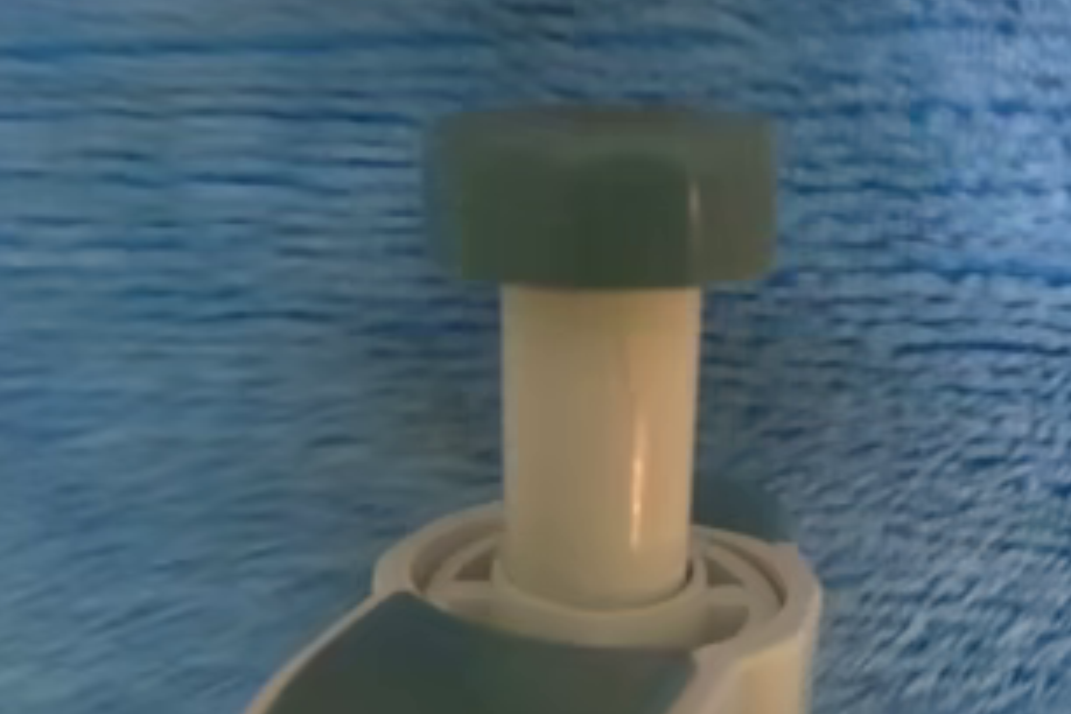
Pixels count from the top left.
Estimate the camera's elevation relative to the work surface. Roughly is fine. 0.12 meters
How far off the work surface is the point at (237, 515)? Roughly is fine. 0.00 meters
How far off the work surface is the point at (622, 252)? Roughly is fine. 0.04 meters
